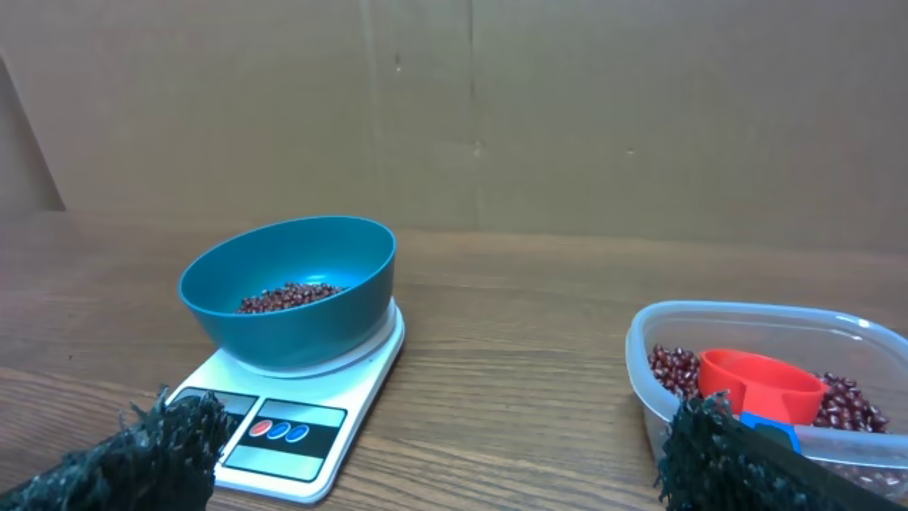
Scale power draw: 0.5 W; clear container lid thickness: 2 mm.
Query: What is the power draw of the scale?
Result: 0.5 W
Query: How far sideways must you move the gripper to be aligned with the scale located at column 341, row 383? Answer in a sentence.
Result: That's 3 in to the left.
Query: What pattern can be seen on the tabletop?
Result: The tabletop has a streaky wood grain pattern.
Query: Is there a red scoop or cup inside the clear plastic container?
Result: Yes, a red scoop or cup is sitting in the clear container.
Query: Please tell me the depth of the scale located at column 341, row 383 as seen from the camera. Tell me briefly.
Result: Approximately 14 in.
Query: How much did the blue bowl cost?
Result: Can't tell from the photo.
